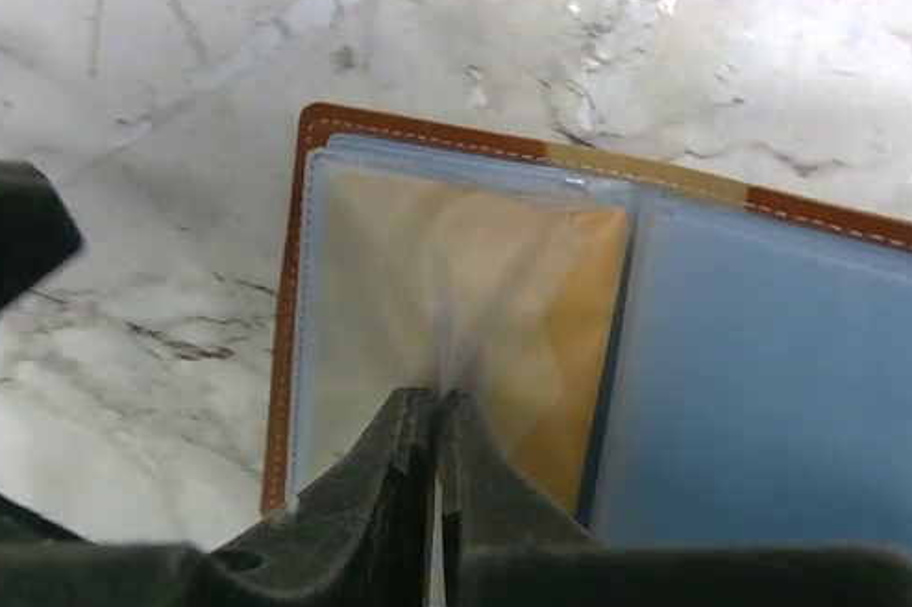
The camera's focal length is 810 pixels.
How far do I shift left or right to line up with the card holder seen at (868, 376) (cm)? Count left as positive. Answer: -5.7
How far off is the card holder seen at (868, 376) from whoever took this picture (cm)? Answer: 10.4
